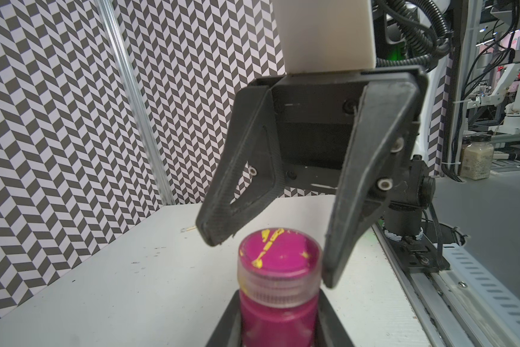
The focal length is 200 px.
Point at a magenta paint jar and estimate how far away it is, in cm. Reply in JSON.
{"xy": [279, 254], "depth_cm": 7.3}
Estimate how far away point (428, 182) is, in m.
0.317
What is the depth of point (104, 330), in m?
0.305
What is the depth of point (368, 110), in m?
0.083
